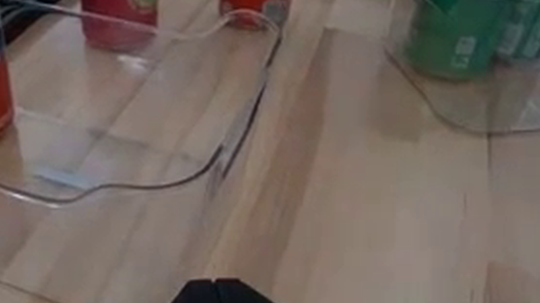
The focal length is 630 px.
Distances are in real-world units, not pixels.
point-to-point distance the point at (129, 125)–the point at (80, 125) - 3.5 cm
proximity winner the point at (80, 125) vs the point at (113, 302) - the point at (113, 302)
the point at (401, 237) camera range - 39.3 cm
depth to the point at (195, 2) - 61.7 cm
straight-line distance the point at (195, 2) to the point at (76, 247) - 33.7 cm
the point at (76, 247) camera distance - 34.7 cm
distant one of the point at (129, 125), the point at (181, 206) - the point at (129, 125)
